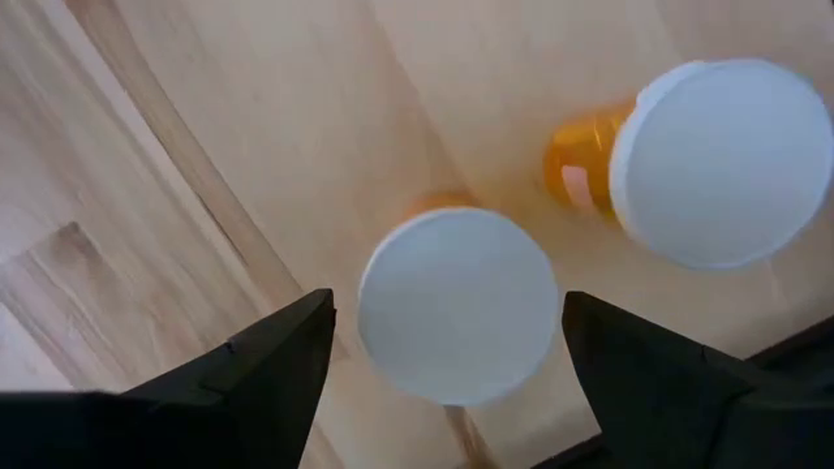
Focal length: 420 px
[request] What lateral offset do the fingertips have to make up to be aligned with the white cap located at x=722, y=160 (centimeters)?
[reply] right: 6 centimeters
